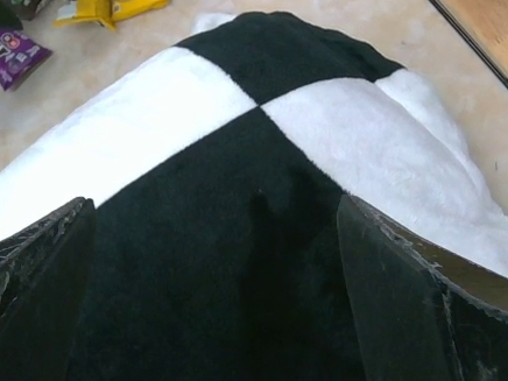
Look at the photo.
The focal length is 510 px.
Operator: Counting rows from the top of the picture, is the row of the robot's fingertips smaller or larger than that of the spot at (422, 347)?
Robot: smaller
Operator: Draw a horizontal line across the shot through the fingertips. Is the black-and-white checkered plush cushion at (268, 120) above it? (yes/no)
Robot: yes
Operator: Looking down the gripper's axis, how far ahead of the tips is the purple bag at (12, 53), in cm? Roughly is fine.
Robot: 32cm
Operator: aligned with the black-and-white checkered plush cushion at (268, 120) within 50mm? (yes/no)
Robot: no
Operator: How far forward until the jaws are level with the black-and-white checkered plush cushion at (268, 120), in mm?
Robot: 96mm
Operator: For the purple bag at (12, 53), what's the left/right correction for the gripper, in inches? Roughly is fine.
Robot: 9in left
